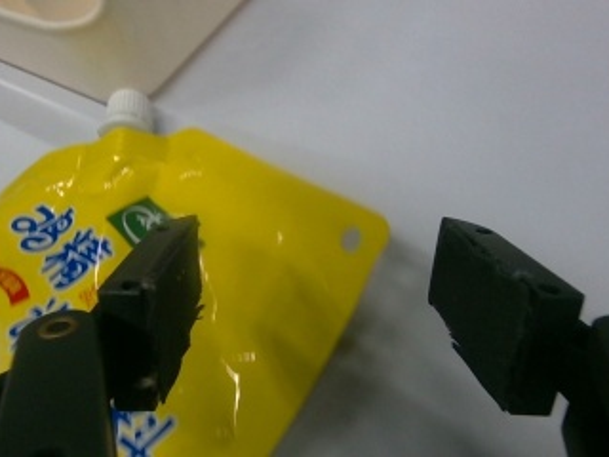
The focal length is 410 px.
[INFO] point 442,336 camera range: 0.134 meters
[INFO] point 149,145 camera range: 0.166 meters
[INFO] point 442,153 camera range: 0.169 meters
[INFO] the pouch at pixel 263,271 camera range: 0.133 meters
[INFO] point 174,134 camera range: 0.170 meters
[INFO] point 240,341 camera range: 0.123 meters
